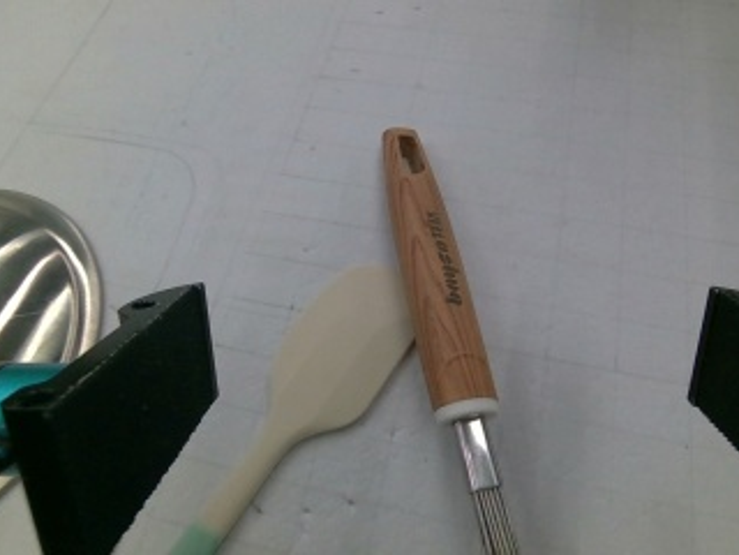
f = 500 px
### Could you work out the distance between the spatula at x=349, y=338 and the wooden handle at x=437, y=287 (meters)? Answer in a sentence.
In the real scene, the spatula at x=349, y=338 and the wooden handle at x=437, y=287 are separated by 0.040 m, point to point.

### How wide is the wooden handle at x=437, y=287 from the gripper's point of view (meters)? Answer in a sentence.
The wooden handle at x=437, y=287 is approximately 0.020 m in width.

